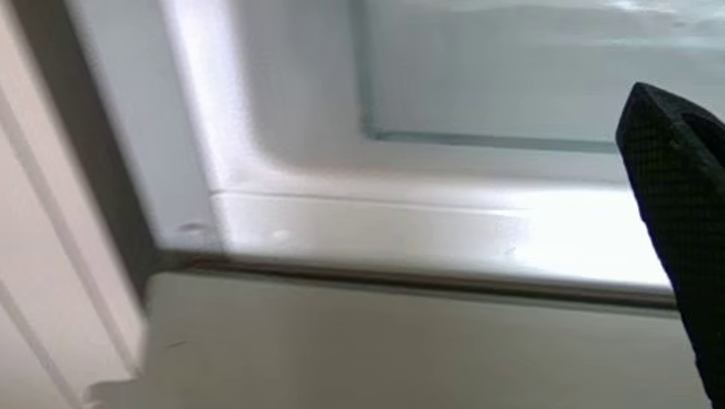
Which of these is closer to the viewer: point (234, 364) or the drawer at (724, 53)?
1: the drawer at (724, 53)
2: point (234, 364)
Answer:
1
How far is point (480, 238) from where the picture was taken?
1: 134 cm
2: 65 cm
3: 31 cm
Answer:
3
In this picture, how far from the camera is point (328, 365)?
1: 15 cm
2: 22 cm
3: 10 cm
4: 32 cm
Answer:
4
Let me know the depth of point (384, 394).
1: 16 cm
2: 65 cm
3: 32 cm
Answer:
3
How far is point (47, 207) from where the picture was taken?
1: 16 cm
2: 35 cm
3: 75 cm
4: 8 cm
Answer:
2
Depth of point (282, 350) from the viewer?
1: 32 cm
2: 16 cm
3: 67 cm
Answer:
1
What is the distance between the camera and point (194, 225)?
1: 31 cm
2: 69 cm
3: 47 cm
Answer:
1
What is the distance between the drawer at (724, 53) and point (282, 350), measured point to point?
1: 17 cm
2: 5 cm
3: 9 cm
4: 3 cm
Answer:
1
